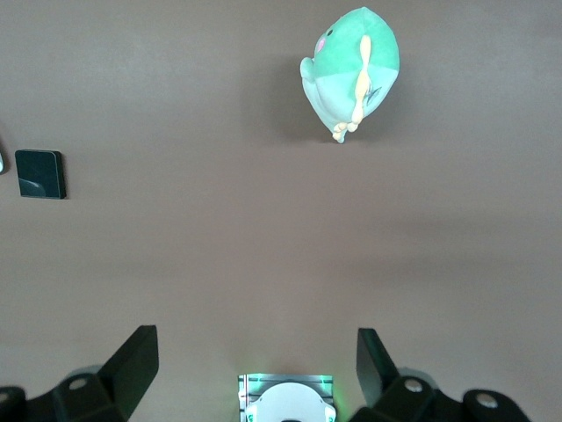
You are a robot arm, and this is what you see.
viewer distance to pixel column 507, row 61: 21.4 inches
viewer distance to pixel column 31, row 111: 22.8 inches
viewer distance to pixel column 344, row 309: 25.9 inches
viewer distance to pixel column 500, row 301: 25.4 inches
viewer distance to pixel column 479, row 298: 25.4 inches
